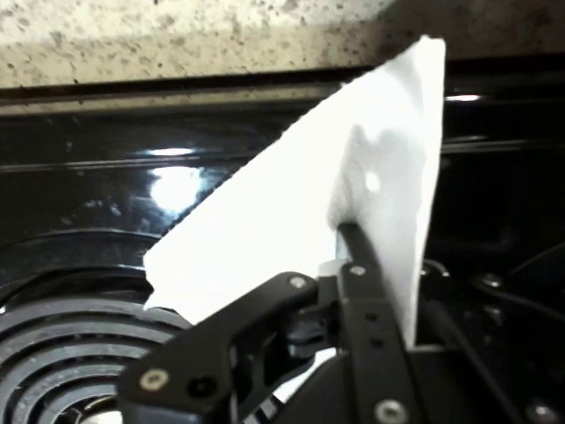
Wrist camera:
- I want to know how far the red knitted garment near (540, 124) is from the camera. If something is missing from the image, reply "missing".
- missing
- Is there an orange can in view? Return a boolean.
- False
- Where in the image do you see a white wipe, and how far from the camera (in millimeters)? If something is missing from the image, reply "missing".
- (255, 229), 169mm
